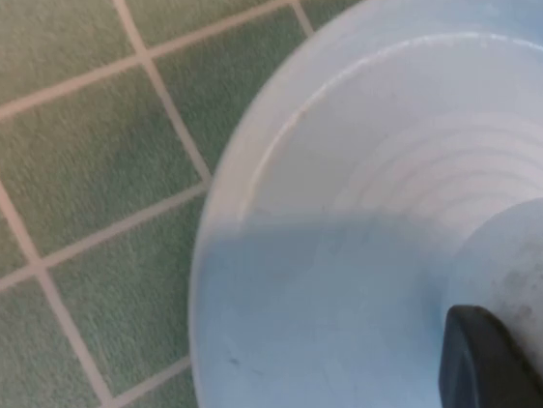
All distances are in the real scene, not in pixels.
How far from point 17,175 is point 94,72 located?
34mm

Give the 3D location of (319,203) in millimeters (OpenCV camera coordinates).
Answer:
(15, 0, 183)

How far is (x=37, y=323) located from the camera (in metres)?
0.15

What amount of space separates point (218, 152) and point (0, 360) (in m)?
0.08

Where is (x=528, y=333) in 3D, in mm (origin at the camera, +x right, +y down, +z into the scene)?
(45, 23, 104)

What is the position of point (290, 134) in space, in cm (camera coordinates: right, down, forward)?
(0.6, -2.1, 18.2)

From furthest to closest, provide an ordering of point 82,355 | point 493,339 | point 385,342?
point 385,342 > point 82,355 > point 493,339

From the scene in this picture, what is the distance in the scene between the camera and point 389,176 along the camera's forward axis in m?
0.19

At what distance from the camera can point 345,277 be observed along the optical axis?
0.18m

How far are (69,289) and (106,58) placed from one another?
63 millimetres

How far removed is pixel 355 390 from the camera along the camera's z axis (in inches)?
7.02

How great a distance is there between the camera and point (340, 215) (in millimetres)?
184

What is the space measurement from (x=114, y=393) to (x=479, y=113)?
0.448 ft

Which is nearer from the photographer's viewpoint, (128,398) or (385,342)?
(128,398)

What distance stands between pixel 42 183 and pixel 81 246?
0.02 m

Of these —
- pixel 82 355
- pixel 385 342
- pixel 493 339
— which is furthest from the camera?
pixel 385 342

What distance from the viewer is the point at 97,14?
163mm

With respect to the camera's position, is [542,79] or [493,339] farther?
[542,79]

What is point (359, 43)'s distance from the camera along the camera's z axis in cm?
17.9

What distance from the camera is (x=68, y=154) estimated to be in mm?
156

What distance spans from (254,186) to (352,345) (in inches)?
2.26

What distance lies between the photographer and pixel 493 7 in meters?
0.18

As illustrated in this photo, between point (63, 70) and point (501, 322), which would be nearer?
point (501, 322)
